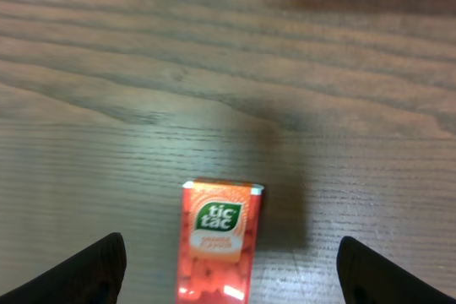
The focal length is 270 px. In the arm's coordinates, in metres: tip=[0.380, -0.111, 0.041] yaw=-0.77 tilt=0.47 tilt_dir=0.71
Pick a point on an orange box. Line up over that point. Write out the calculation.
Orange box: pixel (220, 203)
Going straight down, the gripper lands at: (227, 226)
Gap right in the picture ≈ -0.003 m
Gap up in the picture ≈ 0.011 m
Picture right, in the arm's axes = (cos(yaw), sin(yaw)) = (cos(-0.77), sin(-0.77)) = (0.718, -0.696)
Picture up, in the arm's axes = (-sin(yaw), cos(yaw)) = (0.696, 0.718)
Move = gap right * picture right + gap up * picture up = -0.003 * (0.718, -0.696) + 0.011 * (0.696, 0.718) = (0.006, 0.010) m
Target = tip + move = (0.380, -0.111) + (0.006, 0.010) = (0.386, -0.101) m
Length of the move = sqrt(0.006^2 + 0.010^2) = 0.012 m
Lined up before moving (within 0.02 m)? 0.012 < 0.02, so yes
